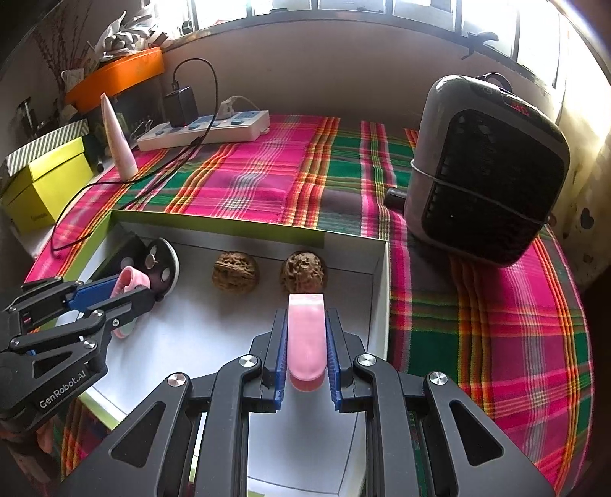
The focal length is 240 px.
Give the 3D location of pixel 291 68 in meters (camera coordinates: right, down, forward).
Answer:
(-0.024, -0.366, 0.351)

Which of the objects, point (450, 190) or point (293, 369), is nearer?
point (293, 369)

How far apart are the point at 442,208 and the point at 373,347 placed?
9.9 centimetres

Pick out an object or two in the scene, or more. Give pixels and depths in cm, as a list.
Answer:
- flat pink clip (305,337): 10.0 cm
- heater (488,172): 10.1 cm

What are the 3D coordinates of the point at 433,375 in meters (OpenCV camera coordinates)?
(0.044, 0.041, 0.064)

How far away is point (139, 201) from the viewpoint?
0.747 feet

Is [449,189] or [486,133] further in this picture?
[449,189]

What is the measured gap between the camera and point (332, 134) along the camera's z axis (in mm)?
305

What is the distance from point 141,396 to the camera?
10.3cm

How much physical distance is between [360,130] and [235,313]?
1.041 ft

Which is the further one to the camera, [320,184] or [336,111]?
[336,111]

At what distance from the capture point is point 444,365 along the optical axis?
0.374 ft

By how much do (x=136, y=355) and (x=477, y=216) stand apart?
24.8 centimetres

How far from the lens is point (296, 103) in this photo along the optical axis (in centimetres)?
40.5

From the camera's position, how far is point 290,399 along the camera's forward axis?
0.358 feet

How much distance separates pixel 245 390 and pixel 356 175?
226 mm

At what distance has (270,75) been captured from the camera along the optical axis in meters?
0.37

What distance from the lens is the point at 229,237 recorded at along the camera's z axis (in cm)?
15.6
